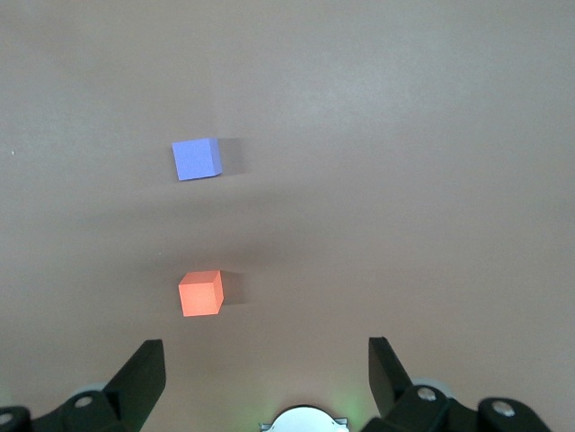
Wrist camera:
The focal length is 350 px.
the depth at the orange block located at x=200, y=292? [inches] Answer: 24.0in.
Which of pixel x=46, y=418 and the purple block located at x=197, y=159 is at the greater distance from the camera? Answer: The purple block located at x=197, y=159.
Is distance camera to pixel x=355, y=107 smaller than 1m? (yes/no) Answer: Yes.
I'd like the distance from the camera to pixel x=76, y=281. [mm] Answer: 674mm.
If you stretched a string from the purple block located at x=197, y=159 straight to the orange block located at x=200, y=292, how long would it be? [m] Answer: 0.231m.
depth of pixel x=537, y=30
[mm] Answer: 555mm.
